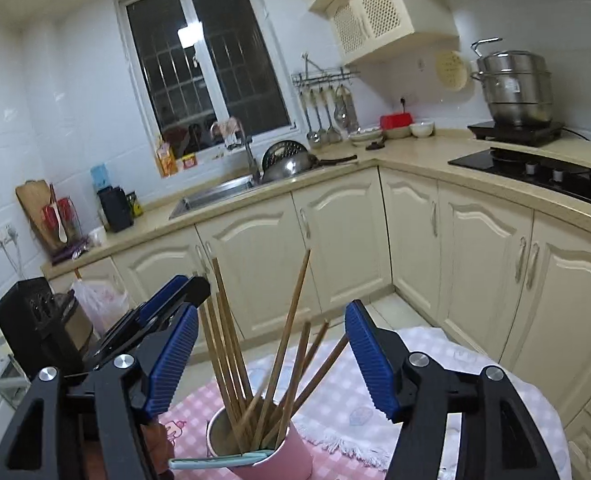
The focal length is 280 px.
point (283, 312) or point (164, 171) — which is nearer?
point (283, 312)

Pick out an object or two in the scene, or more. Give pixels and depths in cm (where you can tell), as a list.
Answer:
- pink checked tablecloth [351,477]
- pale green utensil [216,461]: 15.4 cm
- pink cup [275,462]: 18.2 cm

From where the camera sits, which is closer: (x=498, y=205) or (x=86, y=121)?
(x=498, y=205)

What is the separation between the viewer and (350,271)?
1.39m

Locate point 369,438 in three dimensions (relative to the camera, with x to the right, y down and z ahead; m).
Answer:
(0.090, 0.228, 0.256)

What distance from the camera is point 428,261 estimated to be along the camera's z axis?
107.9cm

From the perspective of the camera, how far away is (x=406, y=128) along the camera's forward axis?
1.51 metres

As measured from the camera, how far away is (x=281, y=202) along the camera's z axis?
117.3 cm

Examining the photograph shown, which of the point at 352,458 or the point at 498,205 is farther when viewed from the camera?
the point at 498,205

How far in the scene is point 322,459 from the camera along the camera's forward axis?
247 mm

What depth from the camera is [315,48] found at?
1469 millimetres

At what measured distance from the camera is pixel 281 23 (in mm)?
1365

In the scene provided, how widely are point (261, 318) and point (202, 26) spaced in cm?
179.5

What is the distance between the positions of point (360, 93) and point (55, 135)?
76.19 inches

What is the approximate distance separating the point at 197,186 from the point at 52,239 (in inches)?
35.68

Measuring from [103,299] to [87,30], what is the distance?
167.0cm

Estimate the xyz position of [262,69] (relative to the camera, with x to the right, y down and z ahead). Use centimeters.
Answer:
(-19.1, -107.8, 152.7)

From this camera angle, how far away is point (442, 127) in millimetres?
1368
